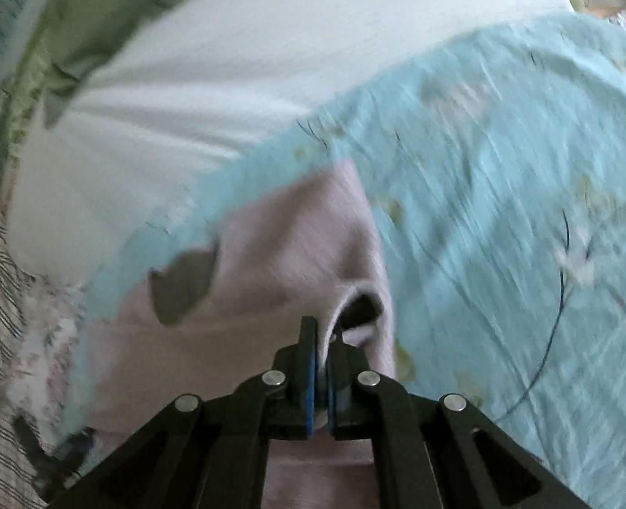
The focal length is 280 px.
the surface at (x=251, y=242) depth (from camera): 0.23 m
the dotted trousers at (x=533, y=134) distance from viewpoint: dotted trousers not visible
